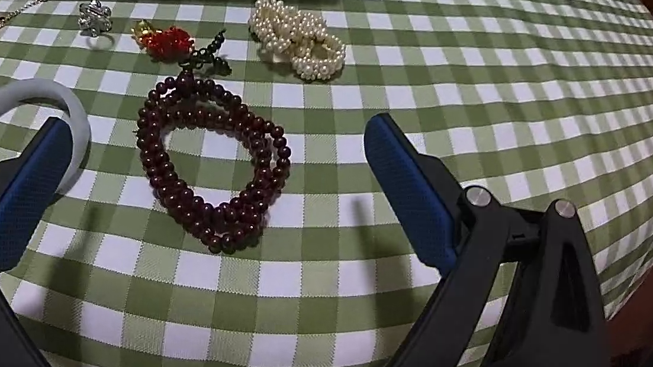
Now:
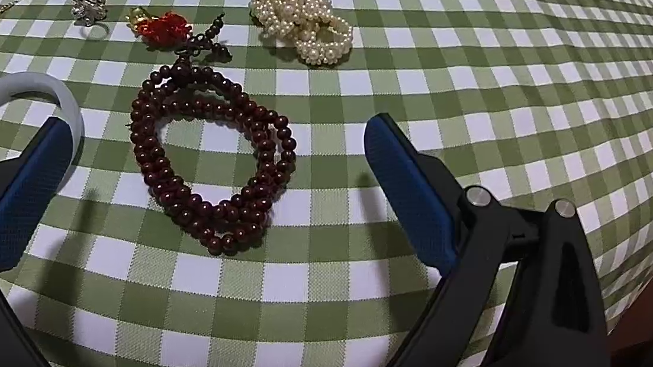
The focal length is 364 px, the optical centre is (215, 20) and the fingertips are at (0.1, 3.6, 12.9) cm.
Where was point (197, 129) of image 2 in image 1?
[198, 137]
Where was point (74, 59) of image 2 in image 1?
[80, 68]
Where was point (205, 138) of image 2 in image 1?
[206, 145]
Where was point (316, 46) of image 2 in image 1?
[311, 62]
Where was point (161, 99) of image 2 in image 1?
[166, 108]
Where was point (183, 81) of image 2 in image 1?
[186, 92]
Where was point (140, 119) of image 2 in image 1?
[146, 126]
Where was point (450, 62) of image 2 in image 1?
[436, 79]
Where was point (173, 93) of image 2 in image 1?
[176, 103]
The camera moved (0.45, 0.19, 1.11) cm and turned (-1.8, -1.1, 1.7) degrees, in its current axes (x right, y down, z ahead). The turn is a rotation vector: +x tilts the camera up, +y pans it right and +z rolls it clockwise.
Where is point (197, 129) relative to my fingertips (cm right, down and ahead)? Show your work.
Match in image 1: (198, 137)
Lens distortion: too large to triangulate
Depth by eye ≈ 14.3 cm
Right of the camera ≈ -0.8 cm
Down from the camera ≈ 4.4 cm
Offset = (right, down, depth) - fingertips = (-0.8, 4.4, 14.3) - (0.1, 3.6, 12.9) = (-0.9, 0.8, 1.4) cm
Between the fingers? maybe
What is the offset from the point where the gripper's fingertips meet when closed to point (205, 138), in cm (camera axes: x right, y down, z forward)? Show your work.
Match in image 1: (206, 145)
Lens distortion: small
Corrected for the turn = (206, 145) rotated by (1.8, 1.1, -1.7) degrees = (217, 132)
Parallax in x = 217 - 205 = 12 px
Pixels from centre = 217 - 215 = 2 px
Depth = (focal length × move right - pixels from centre × move ahead) / parallax = (364 × 0.45 - 2 × 1.11) / 12 = (163.8 - 2.22) / 12 = 161.58 / 12 = 13.5 cm
Right of the camera = (x - centre x) × depth / focal length = (205 - 215) × 13.5 / 364 = -0.4 cm
Down from the camera = (y - centre y) × depth / focal length = (138 - 20) × 13.5 / 364 = 4.4 cm
Offset = (right, down, depth) - fingertips = (-0.4, 4.4, 13.5) - (0.1, 3.6, 12.9) = (-0.5, 0.8, 0.6) cm
Between the fingers? yes
